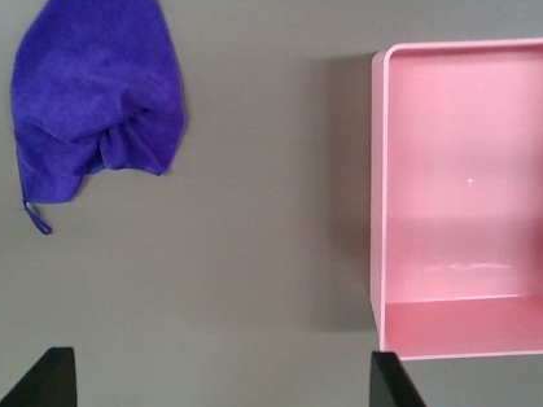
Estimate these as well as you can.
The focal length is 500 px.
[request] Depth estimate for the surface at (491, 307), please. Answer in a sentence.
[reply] Its depth is about 606mm.
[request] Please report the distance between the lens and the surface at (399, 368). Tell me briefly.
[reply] Looks like 137mm.
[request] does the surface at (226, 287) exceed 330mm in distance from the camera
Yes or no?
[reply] Yes.
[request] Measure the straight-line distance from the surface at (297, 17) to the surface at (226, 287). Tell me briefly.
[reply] About 325mm.
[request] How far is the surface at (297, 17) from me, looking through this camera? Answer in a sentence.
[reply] I'd estimate 521mm.
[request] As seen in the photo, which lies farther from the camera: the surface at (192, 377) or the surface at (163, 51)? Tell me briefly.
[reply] the surface at (192, 377)
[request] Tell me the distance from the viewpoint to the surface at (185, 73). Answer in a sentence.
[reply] I'd say 539mm.
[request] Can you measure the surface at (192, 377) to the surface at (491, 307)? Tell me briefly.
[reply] roughly 383mm
